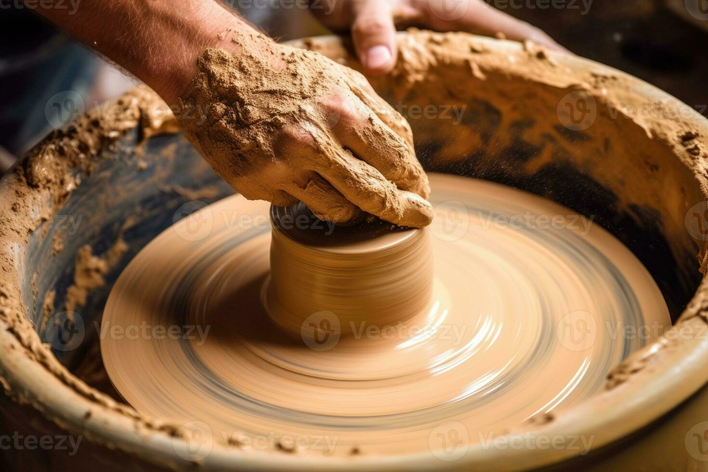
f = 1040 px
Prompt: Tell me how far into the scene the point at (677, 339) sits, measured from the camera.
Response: 19.2in

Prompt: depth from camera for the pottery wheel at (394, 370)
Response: 22.6in

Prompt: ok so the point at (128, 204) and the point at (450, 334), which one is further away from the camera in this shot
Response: the point at (128, 204)

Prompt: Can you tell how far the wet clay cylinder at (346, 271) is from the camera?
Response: 22.5in

